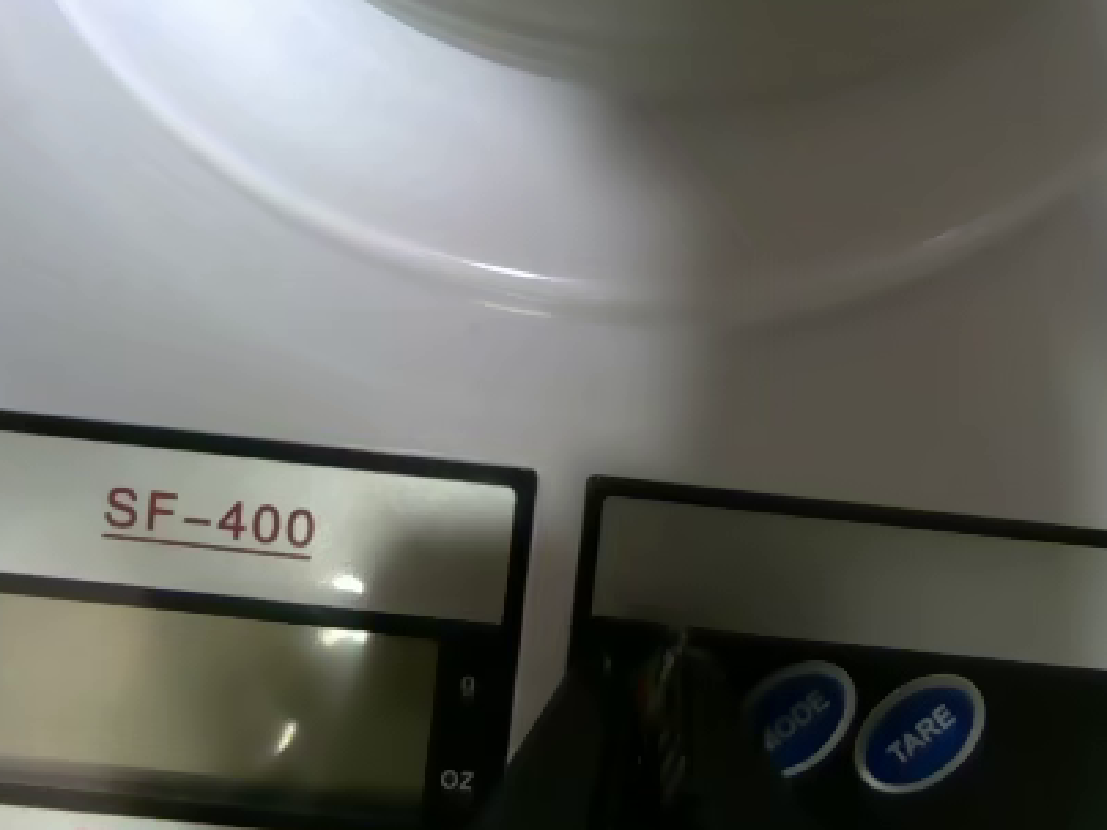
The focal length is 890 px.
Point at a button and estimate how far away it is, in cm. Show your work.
Pixel: (801, 713)
Edges: (785, 669), (829, 754)
Apparent span = √((829 − 785)² + (754 − 669)²) = 96 px
Actual span ≈ 1.1 cm
Depth = focal length × actual span / apparent span = 890 × 1.1 / 96 = 10.2 cm
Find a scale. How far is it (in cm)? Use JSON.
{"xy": [587, 395], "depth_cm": 9.6}
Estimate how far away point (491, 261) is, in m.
0.09
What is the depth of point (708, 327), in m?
0.10
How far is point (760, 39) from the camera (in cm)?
8.5
